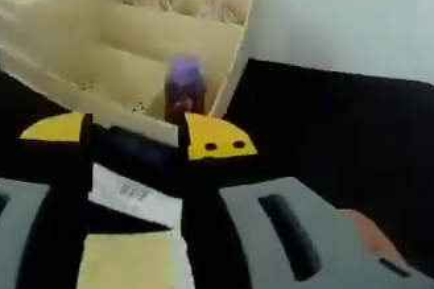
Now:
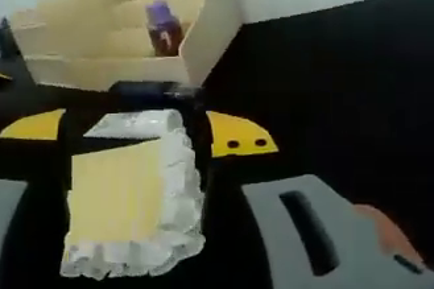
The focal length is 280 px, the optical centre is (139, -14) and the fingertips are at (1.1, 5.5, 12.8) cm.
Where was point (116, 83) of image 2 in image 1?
[112, 129]
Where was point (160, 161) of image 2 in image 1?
[172, 267]
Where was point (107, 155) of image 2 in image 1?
[119, 242]
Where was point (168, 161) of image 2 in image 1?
[180, 272]
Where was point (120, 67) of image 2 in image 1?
[116, 115]
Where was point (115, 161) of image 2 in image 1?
[128, 253]
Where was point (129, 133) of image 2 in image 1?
[135, 211]
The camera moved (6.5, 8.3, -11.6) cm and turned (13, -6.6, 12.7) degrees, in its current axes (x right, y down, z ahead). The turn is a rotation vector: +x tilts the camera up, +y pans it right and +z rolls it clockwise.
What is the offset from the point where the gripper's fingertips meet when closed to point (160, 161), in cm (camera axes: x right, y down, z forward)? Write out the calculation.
Same point in image 1: (172, 267)
Lens distortion: too large to triangulate
Depth ≈ 17.9 cm
Right of the camera ≈ 1.6 cm
Down from the camera ≈ 13.1 cm
Offset = (right, down, depth) − fingertips = (1.6, 13.1, 17.9) − (1.1, 5.5, 12.8) = (0.5, 7.6, 5.1) cm
Between the fingers? no
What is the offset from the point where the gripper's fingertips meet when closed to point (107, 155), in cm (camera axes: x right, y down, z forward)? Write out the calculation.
Same point in image 1: (119, 242)
Lens distortion: too large to triangulate
Depth ≈ 21.2 cm
Right of the camera ≈ -2.8 cm
Down from the camera ≈ 14.8 cm
Offset = (right, down, depth) − fingertips = (-2.8, 14.8, 21.2) − (1.1, 5.5, 12.8) = (-3.9, 9.3, 8.4) cm
Between the fingers? no
